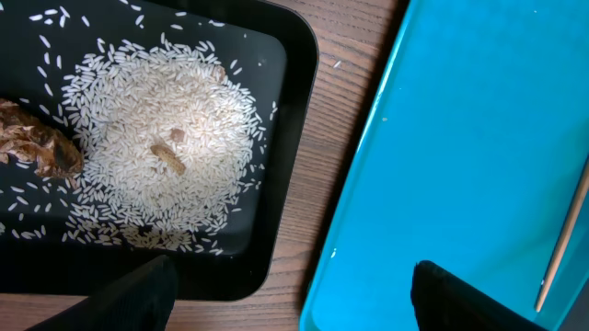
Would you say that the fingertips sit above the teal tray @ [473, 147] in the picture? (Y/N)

N

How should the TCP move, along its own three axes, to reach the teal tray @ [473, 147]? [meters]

0.155 m right, 0.026 m down, 0.168 m forward

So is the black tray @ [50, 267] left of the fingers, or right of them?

left

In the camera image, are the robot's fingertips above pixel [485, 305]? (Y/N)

Y

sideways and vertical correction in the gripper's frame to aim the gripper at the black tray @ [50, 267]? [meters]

0.161 m left, 0.074 m down

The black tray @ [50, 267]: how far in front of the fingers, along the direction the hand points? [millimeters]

75 mm

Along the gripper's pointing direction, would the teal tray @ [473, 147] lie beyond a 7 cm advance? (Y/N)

Y

